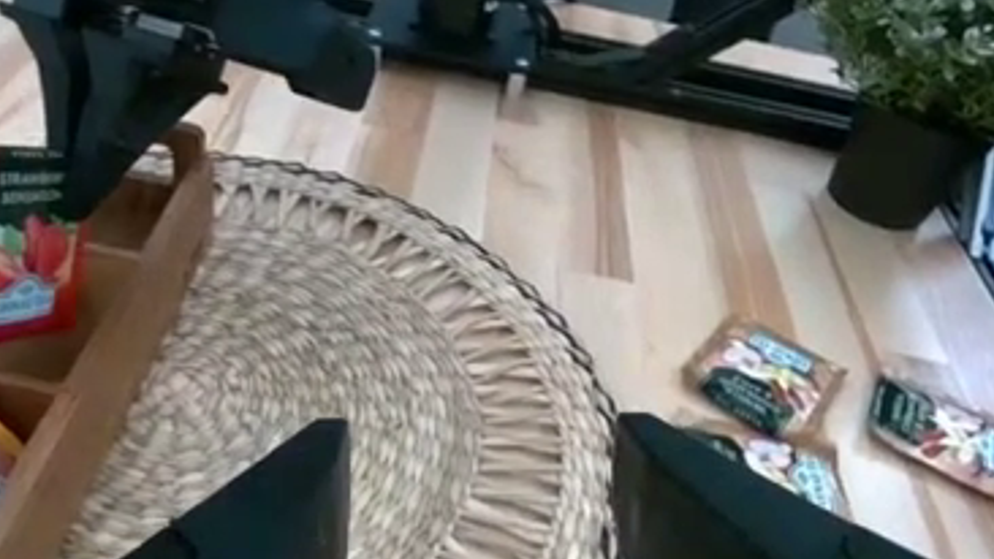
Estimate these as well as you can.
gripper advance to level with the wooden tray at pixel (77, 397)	17.8 cm
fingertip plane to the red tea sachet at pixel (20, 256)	21.8 cm
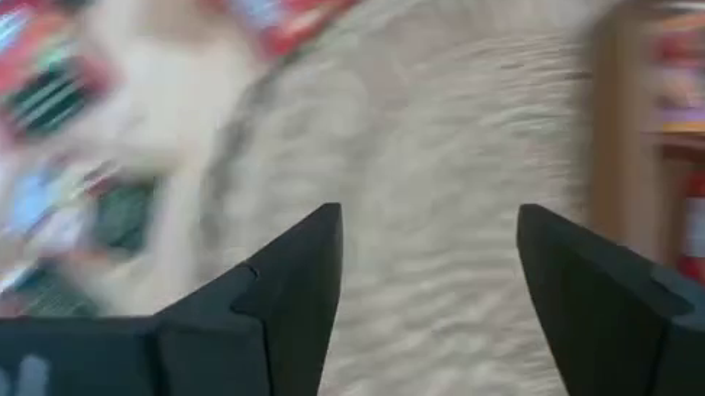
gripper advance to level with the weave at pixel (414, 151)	15.7 cm
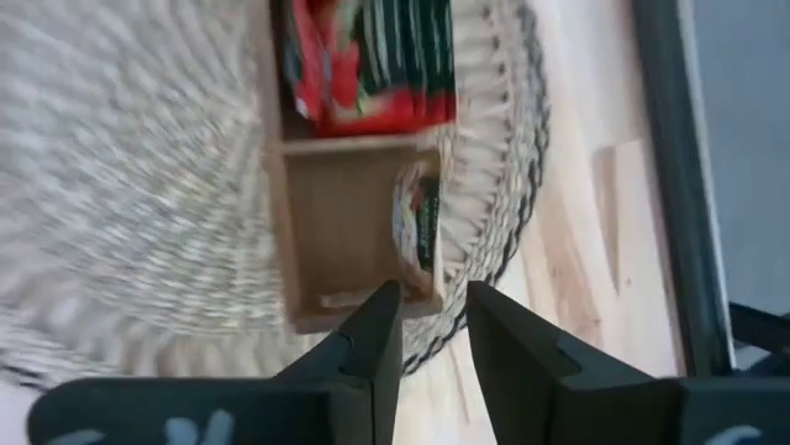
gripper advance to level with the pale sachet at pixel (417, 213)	7.9 cm
